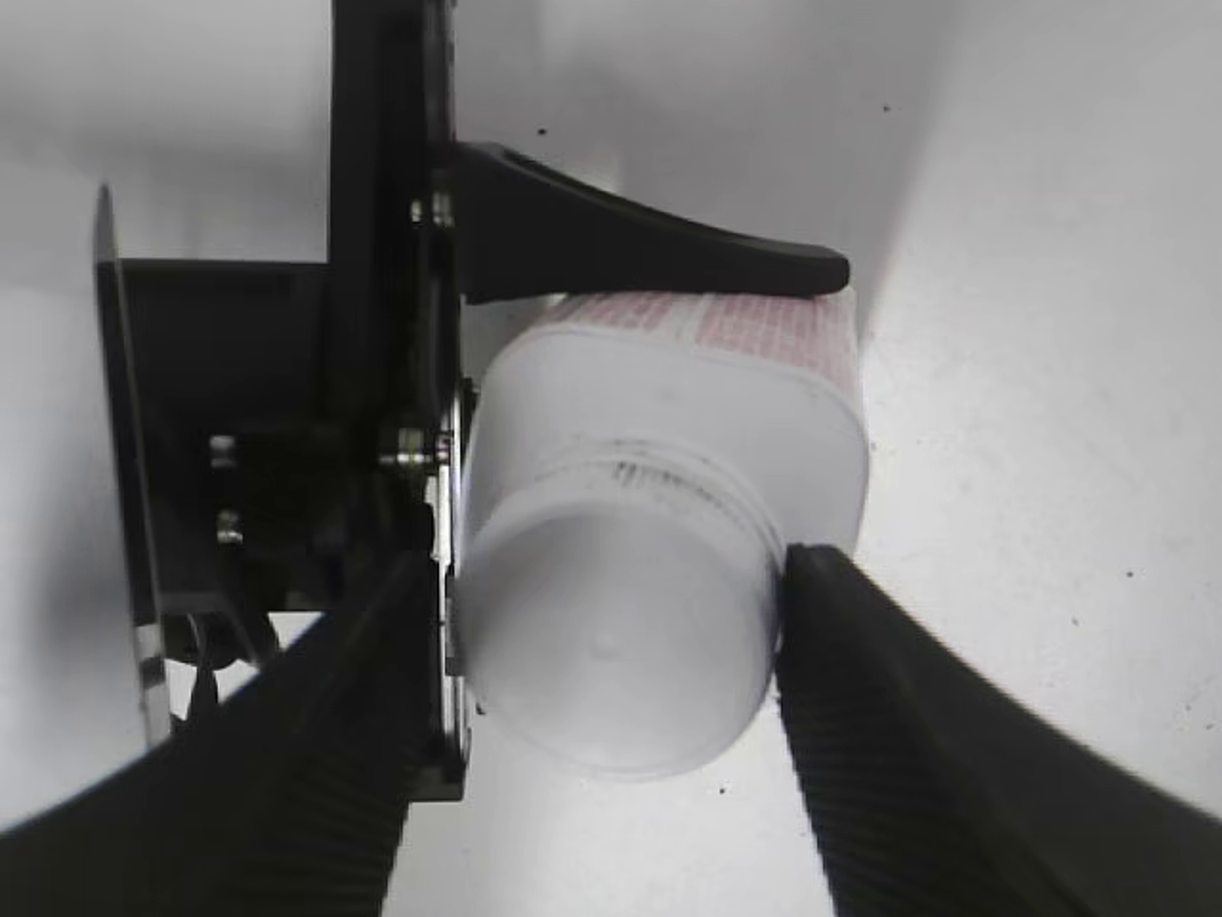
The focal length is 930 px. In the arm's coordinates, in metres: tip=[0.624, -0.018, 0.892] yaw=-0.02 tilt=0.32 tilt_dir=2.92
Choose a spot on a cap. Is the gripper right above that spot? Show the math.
Cap: at (615, 640)
Going straight down, the gripper lands at: (606, 619)
Error right in the image: about 0.004 m
Error up in the image: about 0.003 m
Image right, in the arm's axes = (cos(yaw), sin(yaw)) = (cos(-0.02), sin(-0.02)) = (1.000, -0.020)
Image up, in the arm's axes = (-sin(yaw), cos(yaw)) = (0.020, 1.000)
Move = error right * image right + error up * image up = 0.004 * (1.000, -0.020) + 0.003 * (0.020, 1.000) = (0.004, 0.003) m
New position = tip + move = (0.624, -0.018) + (0.004, 0.003) = (0.628, -0.015) m
Distance to move = sqrt(0.004^2 + 0.003^2) = 0.005 m
Lined up (within 0.02 m)? 0.005 < 0.02, so yes
